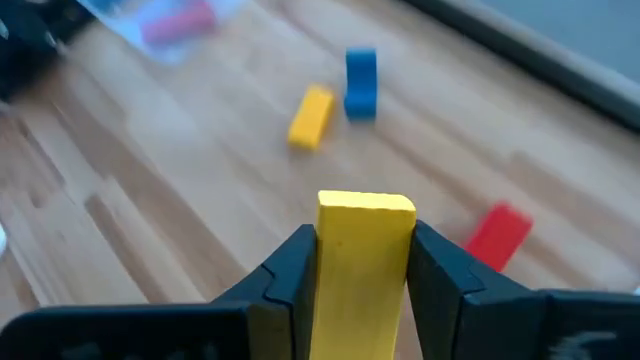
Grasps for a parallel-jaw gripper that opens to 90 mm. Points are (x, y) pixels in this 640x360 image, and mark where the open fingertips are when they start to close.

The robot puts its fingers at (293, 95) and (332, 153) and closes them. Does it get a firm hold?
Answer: Yes

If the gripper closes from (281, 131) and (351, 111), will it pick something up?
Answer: No

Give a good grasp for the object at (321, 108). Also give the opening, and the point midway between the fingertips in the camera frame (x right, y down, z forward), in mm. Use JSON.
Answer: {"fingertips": [[292, 114], [336, 127]], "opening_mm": 51, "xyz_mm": [-13, -62, 336]}

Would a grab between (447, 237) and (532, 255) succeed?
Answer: Yes

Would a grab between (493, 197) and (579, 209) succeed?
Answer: No

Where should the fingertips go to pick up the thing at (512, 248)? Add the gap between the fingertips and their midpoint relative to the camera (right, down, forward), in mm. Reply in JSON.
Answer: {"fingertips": [[464, 218], [522, 258]], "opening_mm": 53, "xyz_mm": [138, 48, 270]}

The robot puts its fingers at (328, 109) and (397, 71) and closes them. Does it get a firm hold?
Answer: No

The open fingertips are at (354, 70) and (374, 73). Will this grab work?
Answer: No

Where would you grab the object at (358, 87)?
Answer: [[342, 67], [386, 76]]

